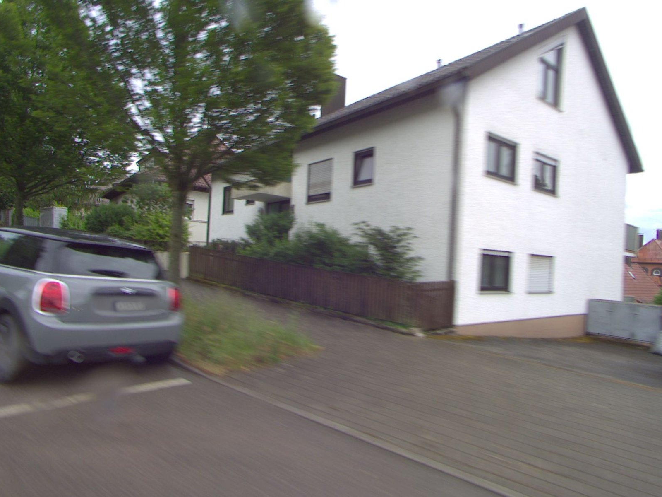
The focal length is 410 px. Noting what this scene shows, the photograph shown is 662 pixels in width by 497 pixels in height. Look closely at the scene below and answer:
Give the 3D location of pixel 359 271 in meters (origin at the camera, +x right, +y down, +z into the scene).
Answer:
(0.68, 0.51, 9.51)

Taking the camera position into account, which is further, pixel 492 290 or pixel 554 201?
pixel 554 201

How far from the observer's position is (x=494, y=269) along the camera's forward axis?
993 centimetres

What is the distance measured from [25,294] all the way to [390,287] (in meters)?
6.13

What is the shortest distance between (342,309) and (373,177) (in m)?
3.98

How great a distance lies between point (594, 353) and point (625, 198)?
7.59 metres

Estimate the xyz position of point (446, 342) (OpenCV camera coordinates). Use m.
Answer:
(2.25, 1.77, 7.83)

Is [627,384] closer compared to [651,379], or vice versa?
[627,384]

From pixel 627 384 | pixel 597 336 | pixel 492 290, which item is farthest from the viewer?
pixel 597 336

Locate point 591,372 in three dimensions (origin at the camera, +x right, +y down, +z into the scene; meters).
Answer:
(4.70, 2.14, 7.11)

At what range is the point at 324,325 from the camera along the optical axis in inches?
325

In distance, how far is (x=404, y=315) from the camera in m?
9.17

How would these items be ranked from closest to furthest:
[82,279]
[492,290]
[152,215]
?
[82,279] → [492,290] → [152,215]

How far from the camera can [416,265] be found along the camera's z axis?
362 inches

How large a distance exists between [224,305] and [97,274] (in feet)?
6.87

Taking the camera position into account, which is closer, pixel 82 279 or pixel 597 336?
pixel 82 279

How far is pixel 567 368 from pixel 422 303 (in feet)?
9.08

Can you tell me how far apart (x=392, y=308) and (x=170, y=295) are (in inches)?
204

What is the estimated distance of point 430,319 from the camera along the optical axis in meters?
8.48

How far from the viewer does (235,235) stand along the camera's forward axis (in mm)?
18933

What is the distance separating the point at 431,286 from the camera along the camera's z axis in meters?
8.37

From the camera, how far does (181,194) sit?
24.0 feet

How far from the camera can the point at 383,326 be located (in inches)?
332
